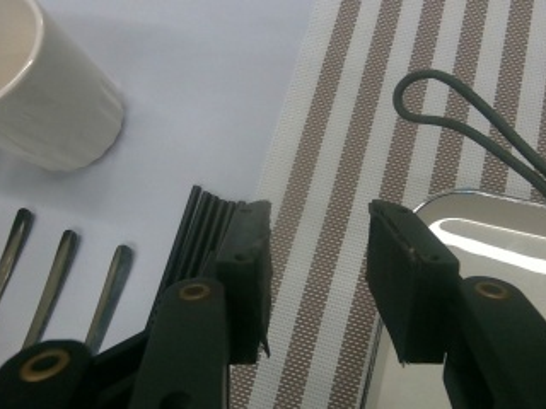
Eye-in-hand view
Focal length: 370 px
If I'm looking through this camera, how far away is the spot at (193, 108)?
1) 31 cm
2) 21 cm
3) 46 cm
2)
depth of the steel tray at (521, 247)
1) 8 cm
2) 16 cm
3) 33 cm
2)
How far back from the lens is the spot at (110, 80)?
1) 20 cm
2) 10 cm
1)
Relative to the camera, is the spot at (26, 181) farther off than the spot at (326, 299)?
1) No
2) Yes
2)
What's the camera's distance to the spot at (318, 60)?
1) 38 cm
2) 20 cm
2)
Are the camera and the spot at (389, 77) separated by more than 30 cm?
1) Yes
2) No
2)
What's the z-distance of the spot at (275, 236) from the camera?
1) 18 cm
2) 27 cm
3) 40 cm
1)
